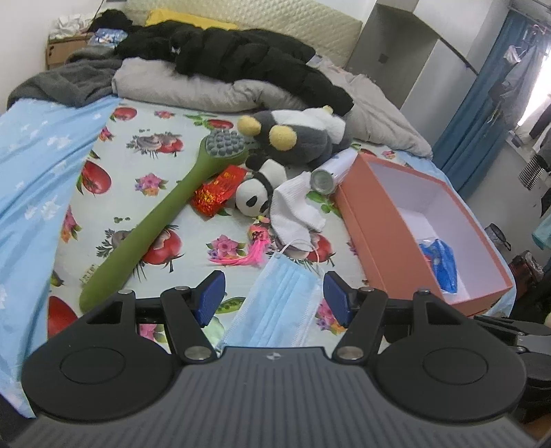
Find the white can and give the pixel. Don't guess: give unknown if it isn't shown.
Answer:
column 331, row 172
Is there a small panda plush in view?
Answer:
Yes.
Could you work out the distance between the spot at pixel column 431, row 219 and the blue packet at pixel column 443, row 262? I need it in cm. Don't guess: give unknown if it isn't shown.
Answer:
21.9 centimeters.
